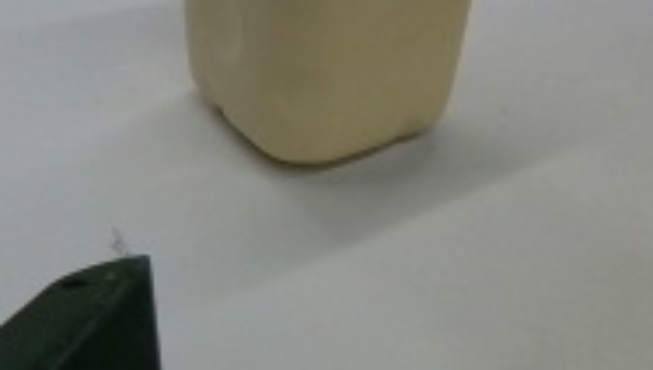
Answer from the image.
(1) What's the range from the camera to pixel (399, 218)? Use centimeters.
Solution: Looks like 26.0 centimeters.
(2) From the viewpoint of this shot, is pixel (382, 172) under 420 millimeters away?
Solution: yep
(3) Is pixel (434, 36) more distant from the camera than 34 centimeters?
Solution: nope
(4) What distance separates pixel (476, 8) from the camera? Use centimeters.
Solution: Roughly 40.8 centimeters.
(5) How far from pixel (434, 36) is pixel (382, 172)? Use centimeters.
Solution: About 5.3 centimeters.
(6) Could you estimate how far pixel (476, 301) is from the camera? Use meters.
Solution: About 0.230 meters.
